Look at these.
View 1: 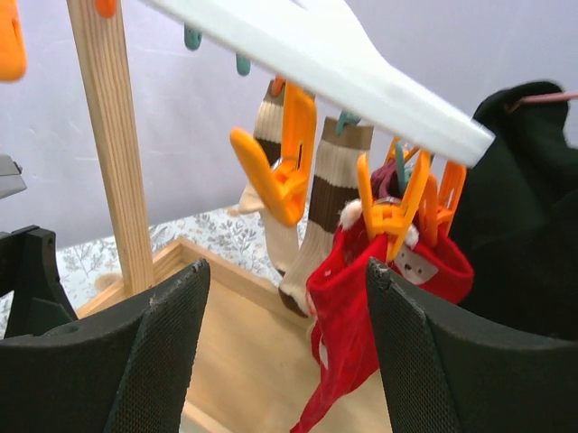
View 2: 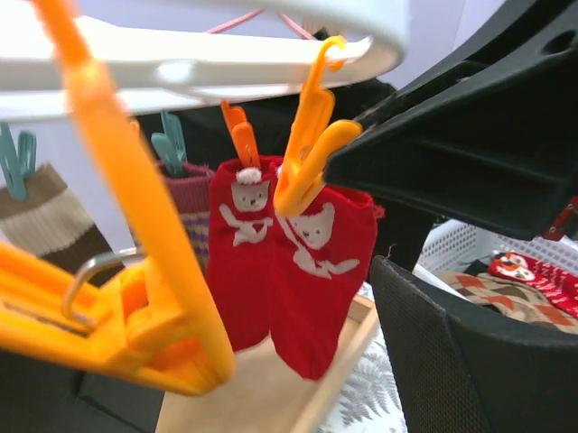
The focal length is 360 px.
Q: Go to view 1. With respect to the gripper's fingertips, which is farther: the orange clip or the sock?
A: sock
